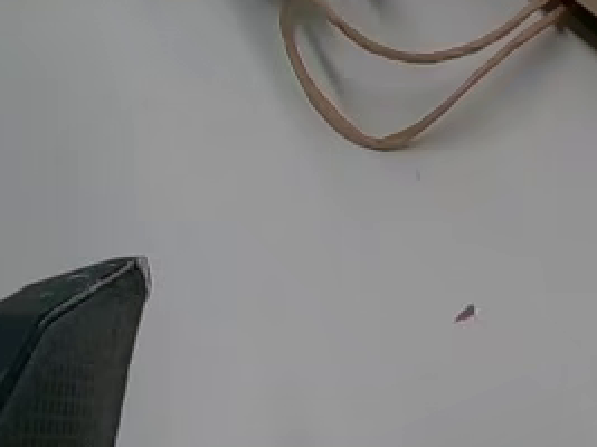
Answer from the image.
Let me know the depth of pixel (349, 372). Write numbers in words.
eight inches
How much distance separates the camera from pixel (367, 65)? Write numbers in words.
eleven inches
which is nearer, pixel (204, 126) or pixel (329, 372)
pixel (329, 372)
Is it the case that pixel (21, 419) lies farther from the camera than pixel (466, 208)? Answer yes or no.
no
